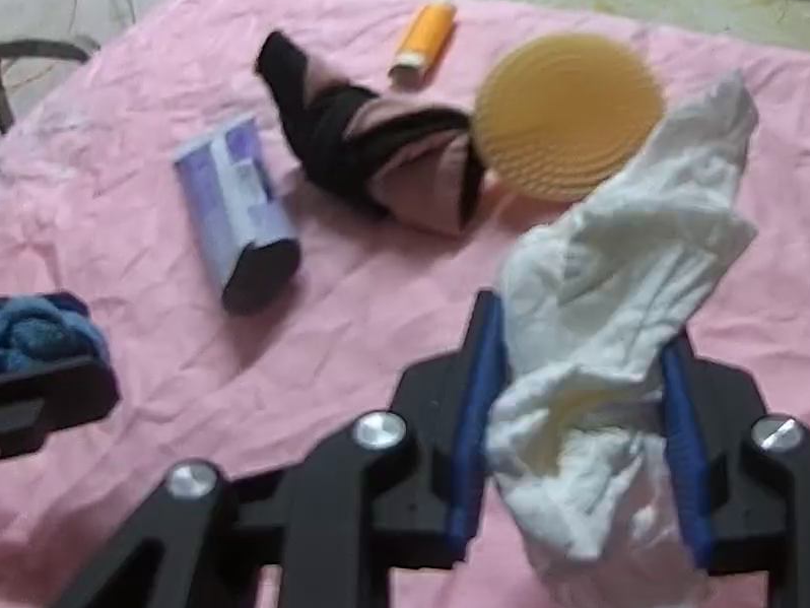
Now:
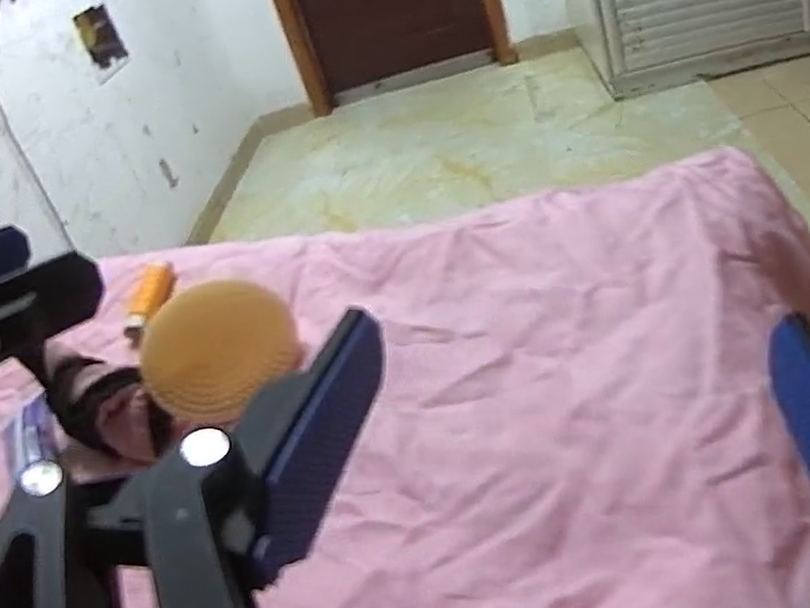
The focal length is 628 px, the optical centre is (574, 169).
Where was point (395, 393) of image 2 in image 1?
[798, 215]
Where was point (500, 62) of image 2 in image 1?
out of view
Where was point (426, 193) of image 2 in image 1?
hidden
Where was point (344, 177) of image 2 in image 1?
out of view
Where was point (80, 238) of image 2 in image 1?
out of view
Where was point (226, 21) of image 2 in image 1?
out of view
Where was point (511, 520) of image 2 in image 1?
out of view
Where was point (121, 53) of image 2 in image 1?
out of view
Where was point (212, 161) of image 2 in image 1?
out of view
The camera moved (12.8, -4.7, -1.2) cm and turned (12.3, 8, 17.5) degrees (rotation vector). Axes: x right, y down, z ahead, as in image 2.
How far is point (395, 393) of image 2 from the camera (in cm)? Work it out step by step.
In image 1: (798, 215)
Lens distortion: too large to triangulate
Depth by eye ≈ 22.8 cm
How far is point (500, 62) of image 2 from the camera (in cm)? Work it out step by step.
In image 1: out of view, so can't triangulate
Depth by eye ≈ 258.9 cm
